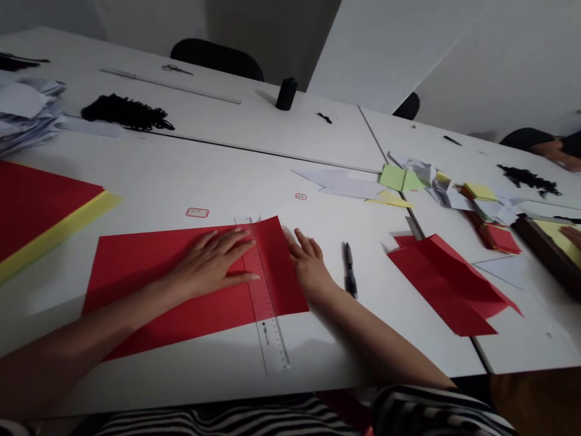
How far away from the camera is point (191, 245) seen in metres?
0.308

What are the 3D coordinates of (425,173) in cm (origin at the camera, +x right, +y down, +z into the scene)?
(44.9, -19.6, 65.7)

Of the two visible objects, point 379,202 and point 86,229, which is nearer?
point 86,229

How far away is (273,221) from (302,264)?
0.386 feet

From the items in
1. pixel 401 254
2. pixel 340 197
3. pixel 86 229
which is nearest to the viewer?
pixel 86 229

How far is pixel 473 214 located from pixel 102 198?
0.959 meters

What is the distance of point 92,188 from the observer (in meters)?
0.322

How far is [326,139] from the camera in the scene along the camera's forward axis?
63.3cm

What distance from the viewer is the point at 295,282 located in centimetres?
29.4

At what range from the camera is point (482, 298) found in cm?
37.1

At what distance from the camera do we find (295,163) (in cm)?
51.9

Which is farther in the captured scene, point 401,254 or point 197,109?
point 197,109

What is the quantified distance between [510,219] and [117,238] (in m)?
0.973

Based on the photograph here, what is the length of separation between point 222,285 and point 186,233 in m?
0.138

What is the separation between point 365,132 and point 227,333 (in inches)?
35.43

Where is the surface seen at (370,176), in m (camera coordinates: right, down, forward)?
(0.242, -0.168, 0.594)

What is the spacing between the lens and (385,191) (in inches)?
22.46

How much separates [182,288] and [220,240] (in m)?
0.104

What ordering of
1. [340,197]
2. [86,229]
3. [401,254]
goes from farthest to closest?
[340,197], [401,254], [86,229]

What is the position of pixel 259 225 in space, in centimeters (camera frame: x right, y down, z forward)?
(-6.0, 2.0, 36.3)

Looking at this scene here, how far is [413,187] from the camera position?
0.613 m

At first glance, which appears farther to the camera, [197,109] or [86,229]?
[197,109]

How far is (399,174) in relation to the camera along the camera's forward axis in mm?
630
